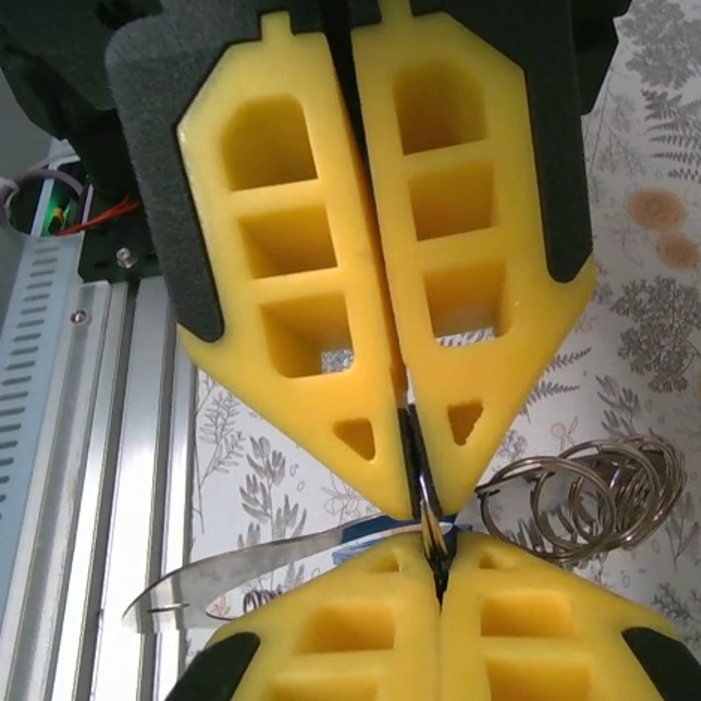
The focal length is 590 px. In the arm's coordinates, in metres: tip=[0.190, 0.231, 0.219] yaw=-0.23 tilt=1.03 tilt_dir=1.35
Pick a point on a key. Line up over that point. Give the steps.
Key: at (432, 538)
Going straight down, the gripper lands at: (445, 671)
Error right in the image ≈ -0.001 m
Error up in the image ≈ 0.001 m
Image right, in the arm's axes = (cos(yaw), sin(yaw)) = (cos(-0.23), sin(-0.23)) = (0.974, -0.228)
Image up, in the arm's axes = (-sin(yaw), cos(yaw)) = (0.228, 0.974)
Move = error right × image right + error up × image up = -0.001 × (0.974, -0.228) + 0.001 × (0.228, 0.974) = (-0.001, 0.001) m
New position = tip + move = (0.190, 0.231) + (-0.001, 0.001) = (0.189, 0.232) m
Length of the move = √((-0.001)² + 0.001²) = 0.001 m
Lined up already (within 0.02 m)? 0.001 < 0.02, so yes
